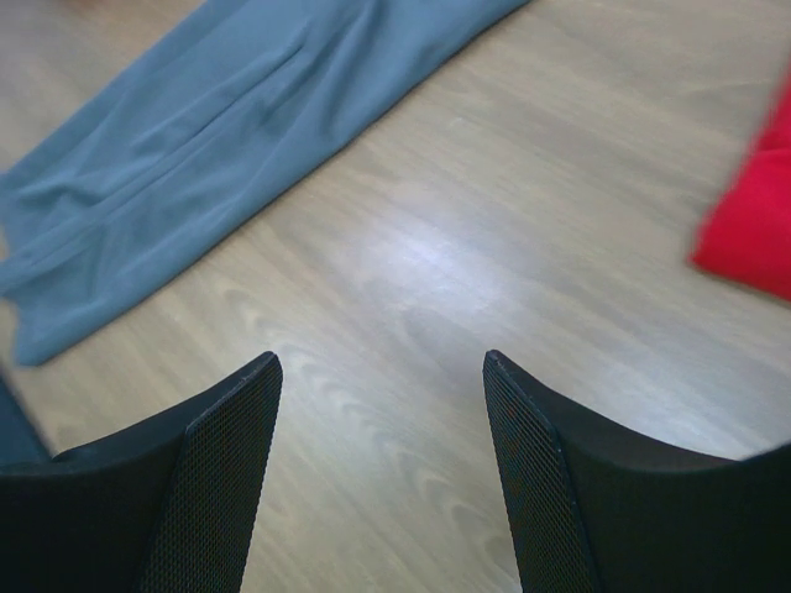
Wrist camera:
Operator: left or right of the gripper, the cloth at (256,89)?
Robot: Left.
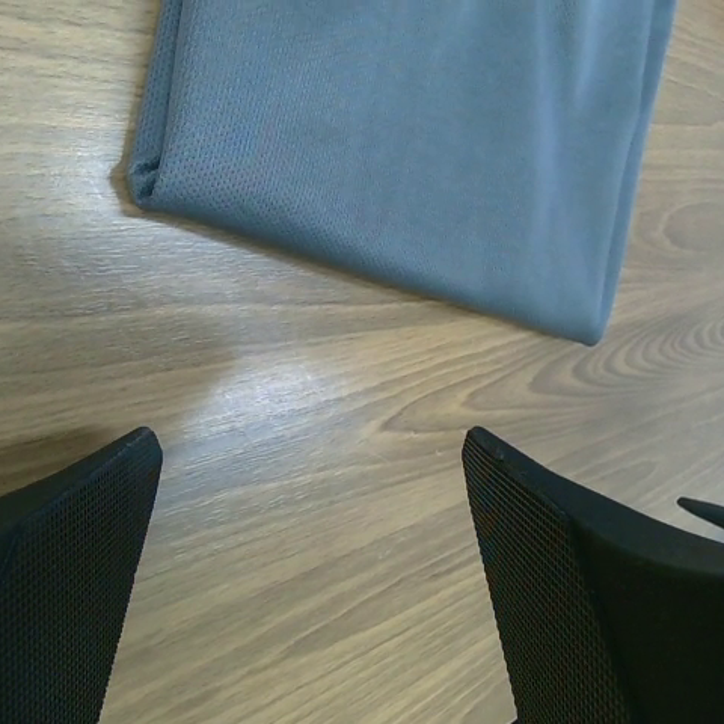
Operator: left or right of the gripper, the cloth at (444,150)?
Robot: Right.
